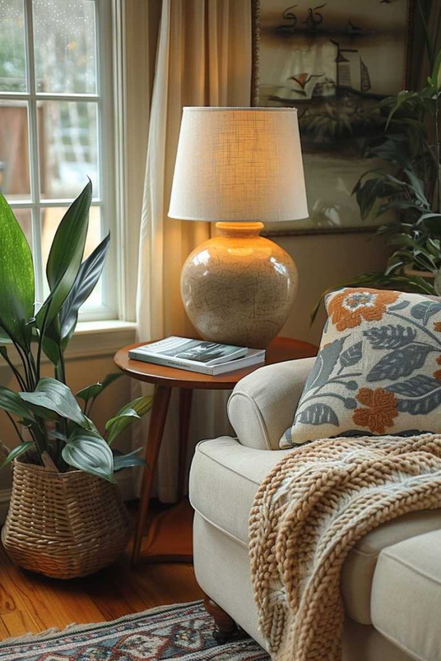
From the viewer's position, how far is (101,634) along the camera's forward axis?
216 cm

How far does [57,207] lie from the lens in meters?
2.80

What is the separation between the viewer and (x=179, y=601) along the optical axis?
2350 mm

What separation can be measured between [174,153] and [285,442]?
1140 mm

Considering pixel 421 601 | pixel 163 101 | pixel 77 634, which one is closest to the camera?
pixel 421 601

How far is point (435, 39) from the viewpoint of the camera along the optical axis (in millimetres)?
3162

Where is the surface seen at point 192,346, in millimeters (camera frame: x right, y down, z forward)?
(-83, 48, 2488)

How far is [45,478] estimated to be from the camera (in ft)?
7.69

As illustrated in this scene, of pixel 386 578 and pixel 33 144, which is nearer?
pixel 386 578

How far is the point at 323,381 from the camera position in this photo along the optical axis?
201cm

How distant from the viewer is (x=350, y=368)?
1991mm

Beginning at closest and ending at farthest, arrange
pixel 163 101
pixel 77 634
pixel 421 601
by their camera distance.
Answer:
pixel 421 601 < pixel 77 634 < pixel 163 101

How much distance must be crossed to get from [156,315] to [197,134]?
664 mm

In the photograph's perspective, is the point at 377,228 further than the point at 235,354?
Yes

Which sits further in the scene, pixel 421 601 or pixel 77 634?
pixel 77 634

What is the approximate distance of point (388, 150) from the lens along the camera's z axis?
301cm

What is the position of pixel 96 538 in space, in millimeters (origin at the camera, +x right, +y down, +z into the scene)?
(-350, 585, 2391)

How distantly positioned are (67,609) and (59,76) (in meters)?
1.63

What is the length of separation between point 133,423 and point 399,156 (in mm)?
1319

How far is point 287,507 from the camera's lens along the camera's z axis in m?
1.70

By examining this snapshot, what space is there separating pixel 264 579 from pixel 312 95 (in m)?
1.85

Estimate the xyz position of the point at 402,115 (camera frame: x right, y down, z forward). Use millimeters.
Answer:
(670, -792, 3119)

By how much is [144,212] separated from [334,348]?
3.10 ft
